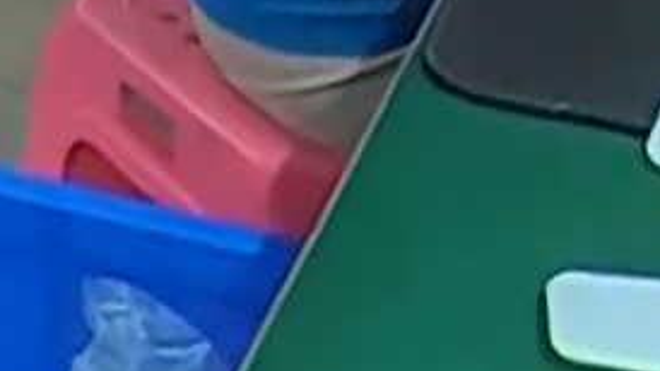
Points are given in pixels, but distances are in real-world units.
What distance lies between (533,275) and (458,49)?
134 millimetres

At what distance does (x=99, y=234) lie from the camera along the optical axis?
30.04 inches

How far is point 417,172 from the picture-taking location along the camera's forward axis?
1.917ft

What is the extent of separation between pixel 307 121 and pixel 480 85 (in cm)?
35.2

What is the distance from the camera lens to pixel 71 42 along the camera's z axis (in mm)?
1112

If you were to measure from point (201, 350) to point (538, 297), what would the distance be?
0.607 feet

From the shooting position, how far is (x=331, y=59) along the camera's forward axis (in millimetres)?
937

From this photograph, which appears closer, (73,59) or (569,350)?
(569,350)

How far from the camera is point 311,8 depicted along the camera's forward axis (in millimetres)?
915

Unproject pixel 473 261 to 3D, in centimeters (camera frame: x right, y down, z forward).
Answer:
(4.5, 2.4, 54.2)

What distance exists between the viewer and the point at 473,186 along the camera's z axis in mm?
577

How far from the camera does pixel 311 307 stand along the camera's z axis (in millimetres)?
528

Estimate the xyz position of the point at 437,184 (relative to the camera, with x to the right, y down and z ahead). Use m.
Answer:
(0.036, -0.001, 0.576)

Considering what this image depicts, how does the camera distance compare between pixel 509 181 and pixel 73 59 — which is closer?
pixel 509 181

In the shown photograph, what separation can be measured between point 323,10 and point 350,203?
0.353m

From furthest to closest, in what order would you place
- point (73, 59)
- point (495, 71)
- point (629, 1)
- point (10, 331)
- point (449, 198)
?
point (73, 59) > point (10, 331) > point (629, 1) > point (495, 71) > point (449, 198)

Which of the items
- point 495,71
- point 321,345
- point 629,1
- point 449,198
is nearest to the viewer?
point 321,345

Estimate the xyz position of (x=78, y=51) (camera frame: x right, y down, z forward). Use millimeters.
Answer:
(-168, -89, 1108)

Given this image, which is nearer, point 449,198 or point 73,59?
point 449,198

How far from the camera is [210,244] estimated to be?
2.461 ft

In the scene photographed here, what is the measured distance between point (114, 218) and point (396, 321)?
0.257m

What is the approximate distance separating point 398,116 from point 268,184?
389mm

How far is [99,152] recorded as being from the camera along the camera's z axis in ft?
3.695
